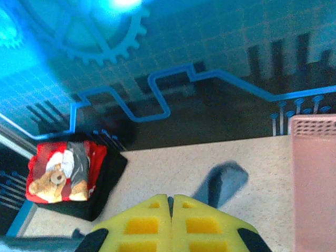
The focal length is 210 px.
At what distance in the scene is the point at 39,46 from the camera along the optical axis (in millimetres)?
477

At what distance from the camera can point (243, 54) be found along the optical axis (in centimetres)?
41.5

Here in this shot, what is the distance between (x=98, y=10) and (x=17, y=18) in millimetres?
186

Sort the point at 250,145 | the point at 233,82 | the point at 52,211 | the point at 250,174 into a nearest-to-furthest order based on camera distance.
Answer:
the point at 233,82, the point at 250,174, the point at 250,145, the point at 52,211

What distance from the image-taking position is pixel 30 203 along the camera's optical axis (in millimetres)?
819

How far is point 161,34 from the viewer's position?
41.1 centimetres

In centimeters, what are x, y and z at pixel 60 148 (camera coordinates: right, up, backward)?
(-36.6, -7.7, -70.1)

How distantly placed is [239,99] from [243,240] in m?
0.484

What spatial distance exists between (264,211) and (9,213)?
0.897 meters

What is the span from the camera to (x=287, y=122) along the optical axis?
1.760 feet

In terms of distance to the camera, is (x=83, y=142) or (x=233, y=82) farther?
(x=83, y=142)

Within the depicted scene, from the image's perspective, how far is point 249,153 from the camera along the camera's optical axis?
58.2 cm

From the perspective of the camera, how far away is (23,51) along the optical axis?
494 mm

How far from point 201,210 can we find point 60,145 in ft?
2.428

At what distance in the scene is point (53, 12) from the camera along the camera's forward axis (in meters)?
0.410

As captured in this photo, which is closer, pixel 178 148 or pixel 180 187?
pixel 180 187

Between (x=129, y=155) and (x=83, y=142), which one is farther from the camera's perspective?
(x=129, y=155)

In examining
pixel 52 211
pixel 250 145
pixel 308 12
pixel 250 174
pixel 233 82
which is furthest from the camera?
pixel 52 211

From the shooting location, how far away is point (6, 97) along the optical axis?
2.101 feet

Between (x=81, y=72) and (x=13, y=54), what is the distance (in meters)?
0.167

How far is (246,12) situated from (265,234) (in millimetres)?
450

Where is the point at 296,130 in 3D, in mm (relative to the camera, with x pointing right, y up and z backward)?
(327, -13, -518)

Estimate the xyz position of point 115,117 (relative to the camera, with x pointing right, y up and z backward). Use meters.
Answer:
(-0.161, 0.025, -0.637)
